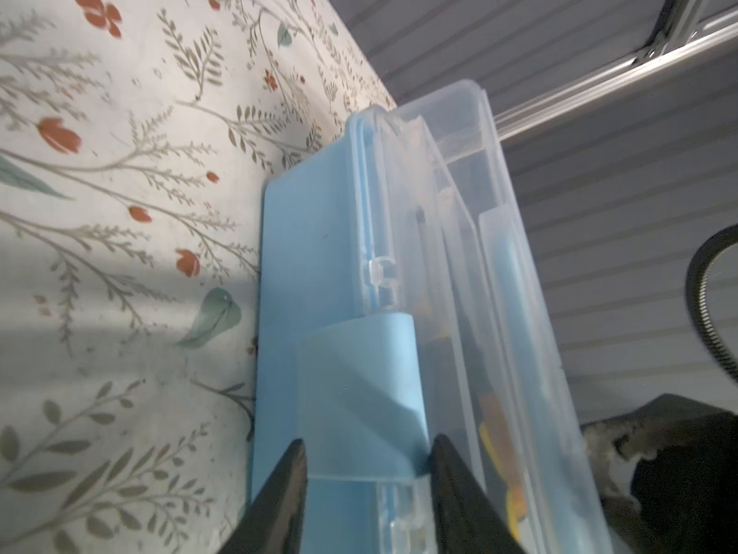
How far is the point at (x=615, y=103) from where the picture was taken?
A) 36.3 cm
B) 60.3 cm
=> B
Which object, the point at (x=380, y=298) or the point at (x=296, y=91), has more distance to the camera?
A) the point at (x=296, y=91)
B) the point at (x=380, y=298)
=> A
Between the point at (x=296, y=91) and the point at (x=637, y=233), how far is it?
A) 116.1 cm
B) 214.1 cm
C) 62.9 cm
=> C
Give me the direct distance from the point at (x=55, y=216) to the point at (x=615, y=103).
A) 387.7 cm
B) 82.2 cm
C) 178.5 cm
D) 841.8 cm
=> B
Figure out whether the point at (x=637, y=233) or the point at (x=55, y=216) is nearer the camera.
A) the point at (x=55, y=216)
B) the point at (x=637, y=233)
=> A
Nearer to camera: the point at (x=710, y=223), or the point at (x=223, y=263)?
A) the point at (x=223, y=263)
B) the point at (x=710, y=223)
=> A
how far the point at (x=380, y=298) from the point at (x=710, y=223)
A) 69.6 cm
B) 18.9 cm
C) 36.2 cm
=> A
